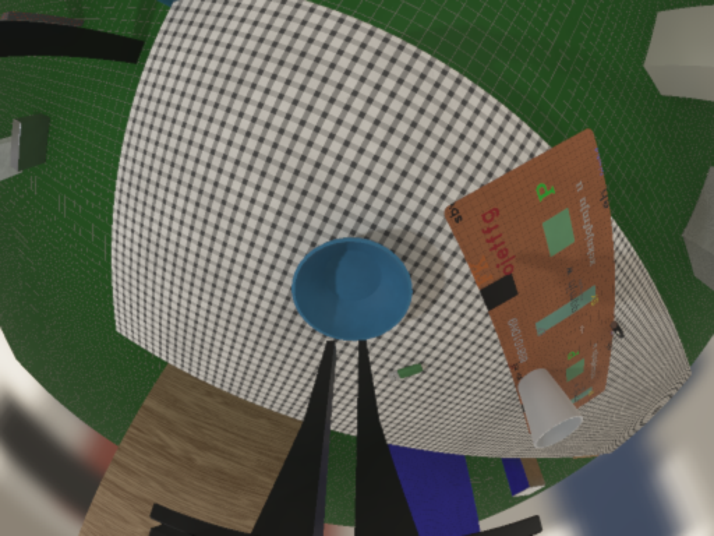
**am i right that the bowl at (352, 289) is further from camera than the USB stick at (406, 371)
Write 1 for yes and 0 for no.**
0

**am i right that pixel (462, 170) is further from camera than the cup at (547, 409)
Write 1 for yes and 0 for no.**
0

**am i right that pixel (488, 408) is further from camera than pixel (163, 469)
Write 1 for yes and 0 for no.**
0

